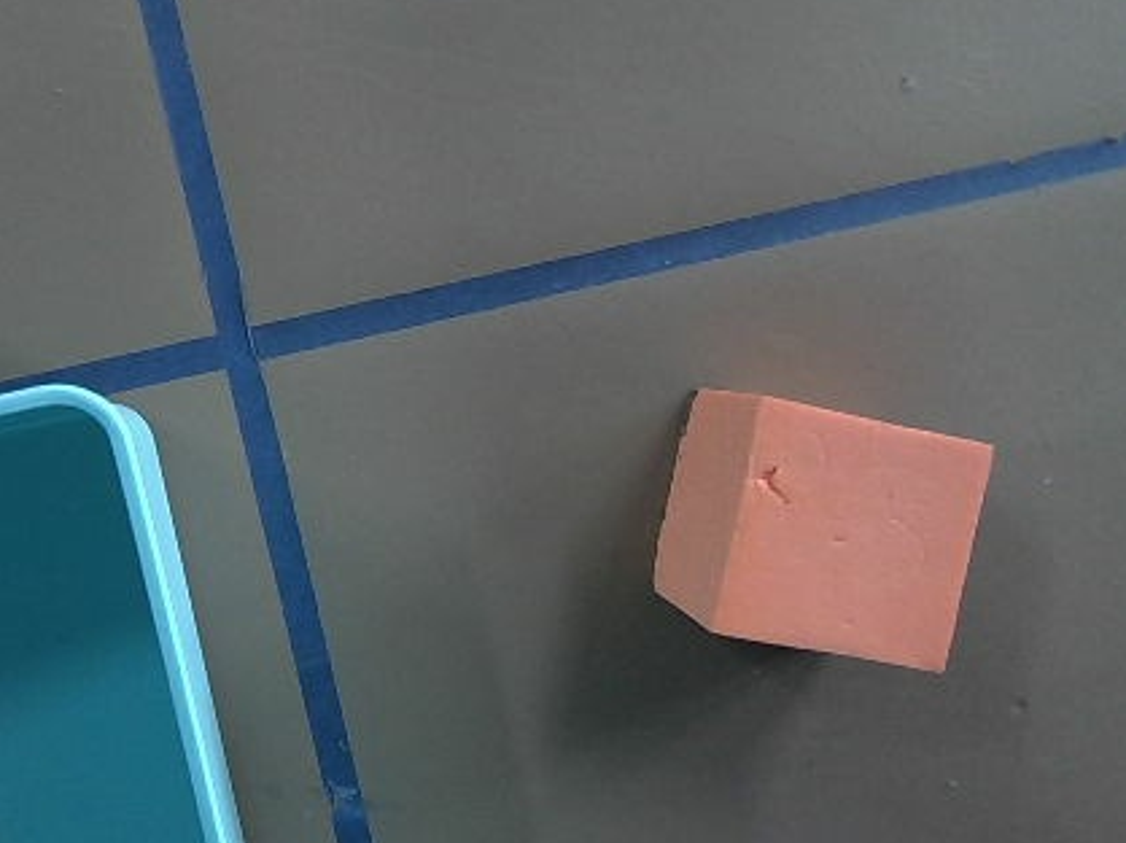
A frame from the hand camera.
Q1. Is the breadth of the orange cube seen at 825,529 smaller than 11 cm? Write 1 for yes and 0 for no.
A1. 1

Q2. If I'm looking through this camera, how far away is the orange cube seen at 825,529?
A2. approximately 31.2 cm

